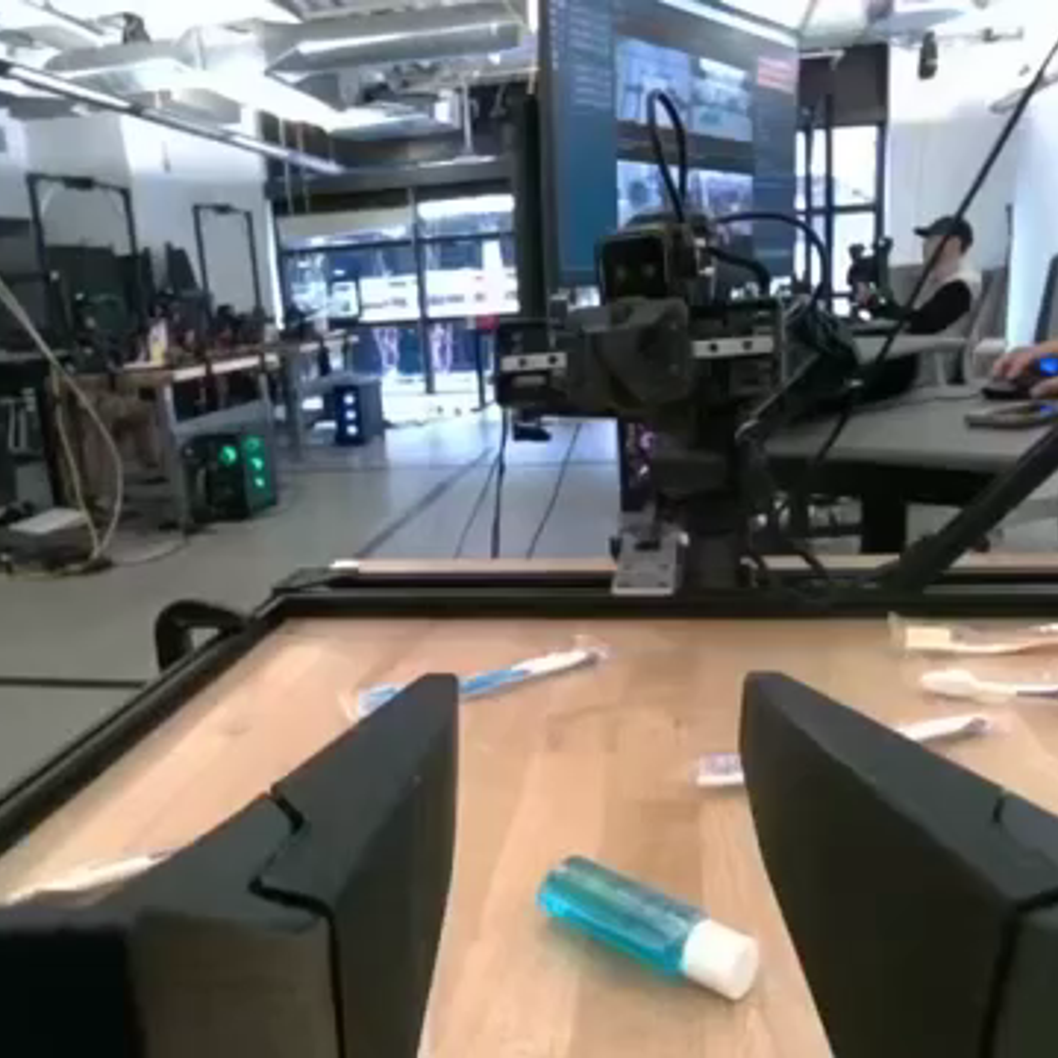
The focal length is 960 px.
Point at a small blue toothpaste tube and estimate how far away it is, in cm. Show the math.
Location: (606, 906)
Endpoints: (543, 879), (754, 976)
Size in pixels = √((754 - 543)² + (976 - 879)²) = 232 px
True size ≈ 9.3 cm
Distance from the camera = focal length · true size / size in pixels = 960 · 9.3 / 232 = 38.5 cm
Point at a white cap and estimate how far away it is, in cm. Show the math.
Location: (718, 950)
Endpoints: (685, 941), (753, 975)
Size in pixels = √((753 - 685)² + (975 - 941)²) = 76 px
True size ≈ 2.7 cm
Distance from the camera = focal length · true size / size in pixels = 960 · 2.7 / 76 = 34.1 cm
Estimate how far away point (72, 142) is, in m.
5.43
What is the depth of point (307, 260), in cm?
574.4
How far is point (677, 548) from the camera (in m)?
0.81
